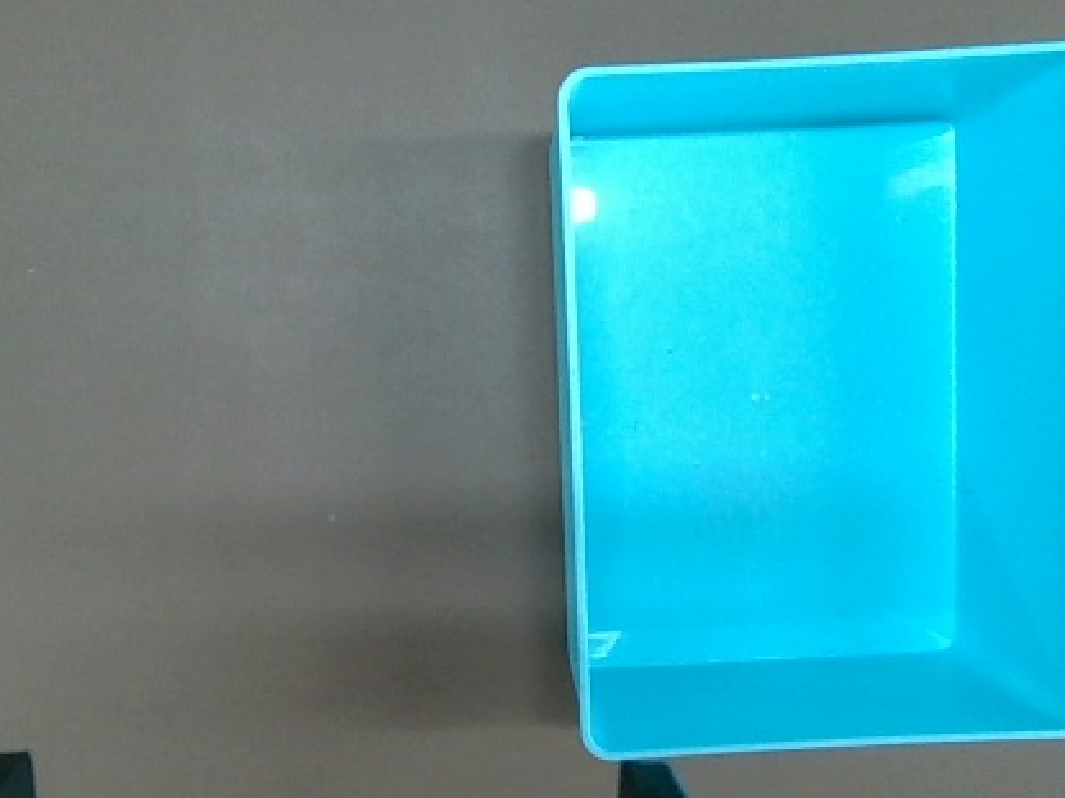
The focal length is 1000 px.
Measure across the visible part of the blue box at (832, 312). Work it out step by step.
Physical size ~ 31.9 cm
Edges: (823, 57), (849, 742)
Size in the image = sqrt((849 - 823)**2 + (742 - 57)**2) = 685 px
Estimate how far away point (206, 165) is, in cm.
54.5
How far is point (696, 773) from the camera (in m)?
0.57
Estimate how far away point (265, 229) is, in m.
0.55
